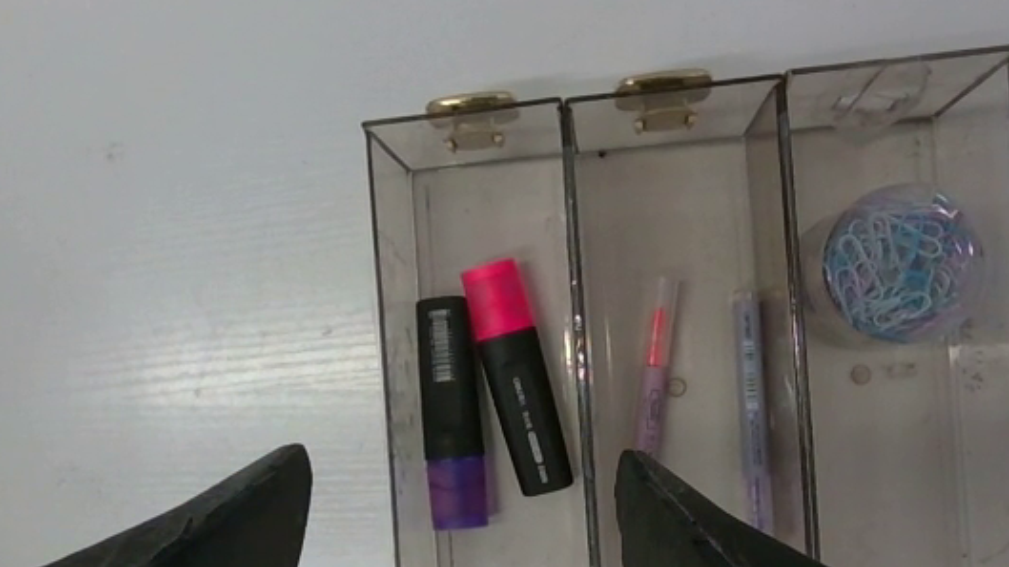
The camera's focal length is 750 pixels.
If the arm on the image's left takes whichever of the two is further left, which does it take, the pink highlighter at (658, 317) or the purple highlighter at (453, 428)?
the purple highlighter

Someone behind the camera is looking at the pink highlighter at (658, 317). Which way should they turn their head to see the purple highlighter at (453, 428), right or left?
left

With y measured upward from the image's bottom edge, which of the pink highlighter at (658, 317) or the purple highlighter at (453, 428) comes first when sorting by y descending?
the pink highlighter

